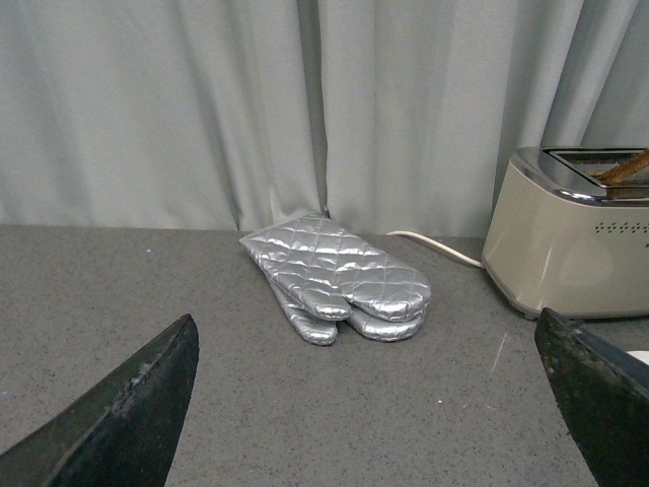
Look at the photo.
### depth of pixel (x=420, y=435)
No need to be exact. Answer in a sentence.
From the look of it, pixel (x=420, y=435) is 0.38 metres from the camera.

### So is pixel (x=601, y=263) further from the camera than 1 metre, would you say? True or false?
False

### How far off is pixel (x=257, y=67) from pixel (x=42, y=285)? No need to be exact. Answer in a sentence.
Taking depth into account, pixel (x=42, y=285) and pixel (x=257, y=67) are 0.42 metres apart.

